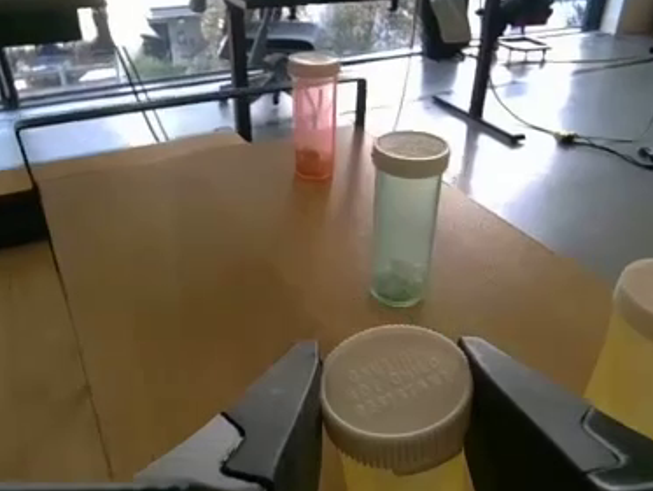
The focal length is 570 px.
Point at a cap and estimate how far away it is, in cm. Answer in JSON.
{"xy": [396, 381], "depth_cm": 9.4}
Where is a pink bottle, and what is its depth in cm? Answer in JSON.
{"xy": [315, 69], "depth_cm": 27.7}
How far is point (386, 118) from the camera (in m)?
3.21
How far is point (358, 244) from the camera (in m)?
0.27
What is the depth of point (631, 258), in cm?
207.8
